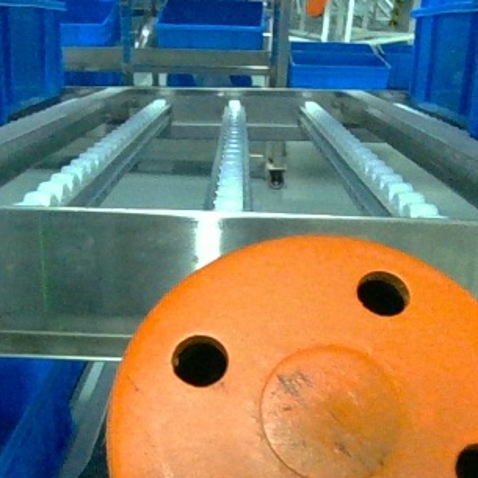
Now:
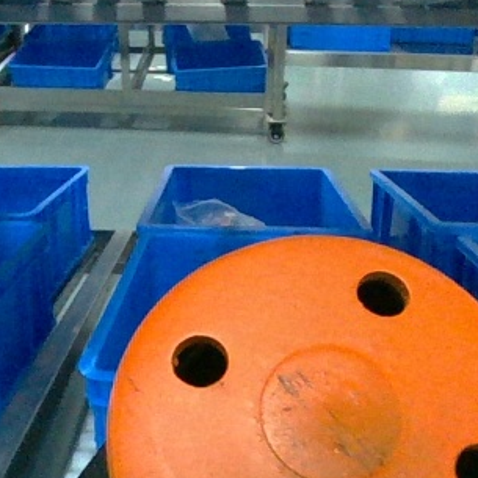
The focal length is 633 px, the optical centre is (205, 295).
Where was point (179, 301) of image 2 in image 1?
on the gripper
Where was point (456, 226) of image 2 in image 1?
hidden
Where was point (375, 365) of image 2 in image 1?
moved
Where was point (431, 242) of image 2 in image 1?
hidden
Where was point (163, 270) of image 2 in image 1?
hidden
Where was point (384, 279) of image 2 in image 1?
on the gripper
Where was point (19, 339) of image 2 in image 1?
[45, 459]
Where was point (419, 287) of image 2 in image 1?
on the gripper
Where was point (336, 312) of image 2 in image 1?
moved
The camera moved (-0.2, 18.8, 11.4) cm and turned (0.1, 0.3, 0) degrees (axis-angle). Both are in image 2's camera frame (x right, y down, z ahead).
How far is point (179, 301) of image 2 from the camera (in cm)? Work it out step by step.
Match in image 1: it moves with the camera, so can't triangulate
Depth by eye ≈ 7.2 cm
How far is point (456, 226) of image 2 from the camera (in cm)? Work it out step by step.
Match in image 1: hidden, so can't triangulate
Depth by eye ≈ 91.9 cm
